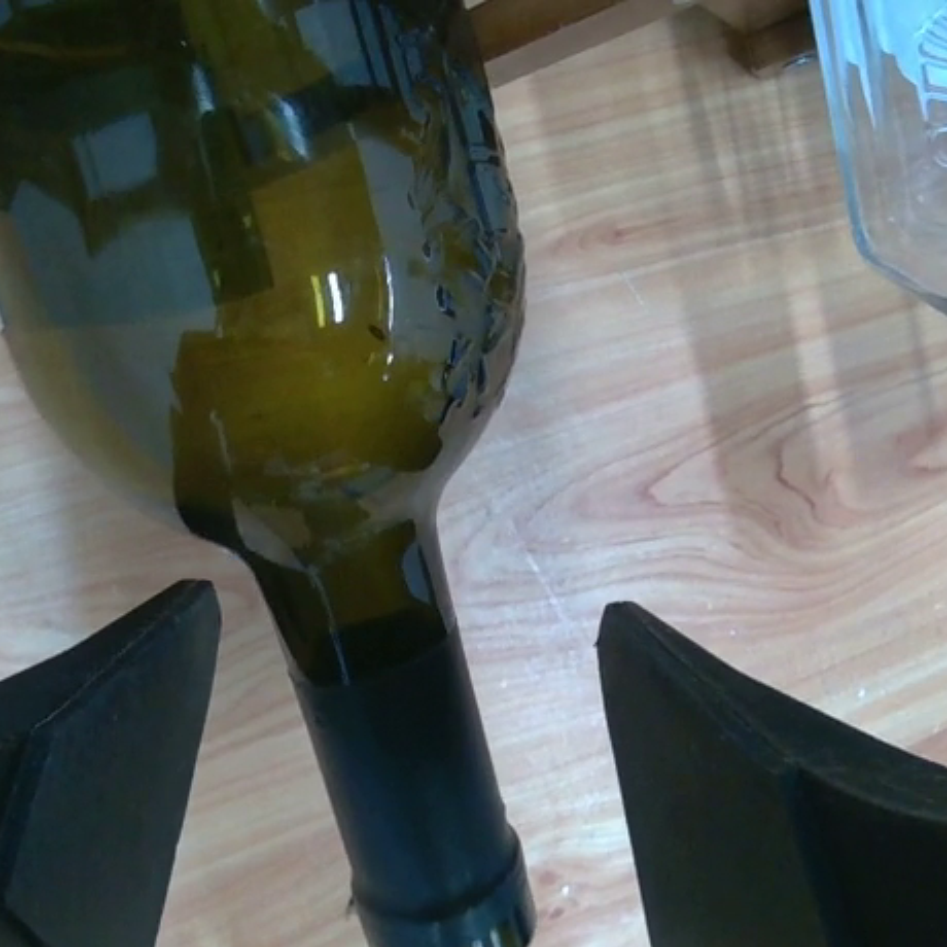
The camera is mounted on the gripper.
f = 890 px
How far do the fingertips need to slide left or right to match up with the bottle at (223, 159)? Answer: 2.0 cm left
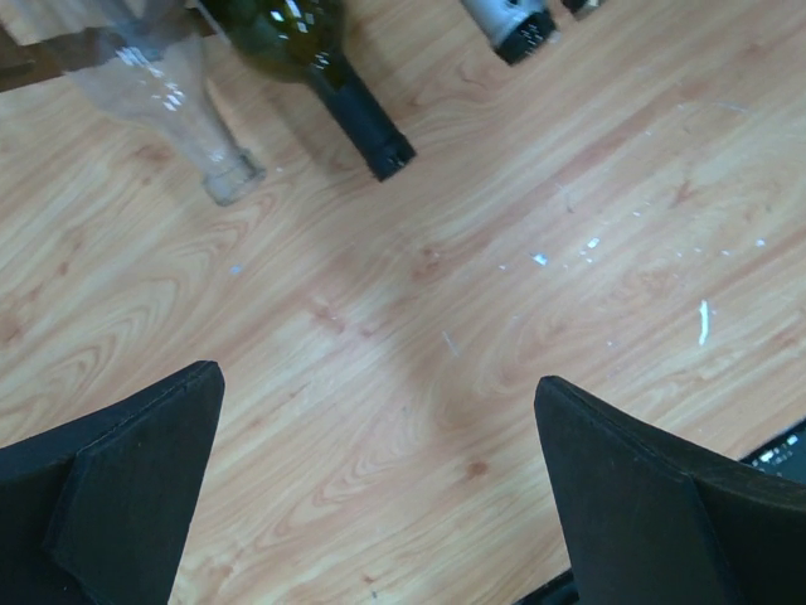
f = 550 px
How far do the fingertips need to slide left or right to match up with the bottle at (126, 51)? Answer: 11.8 cm left
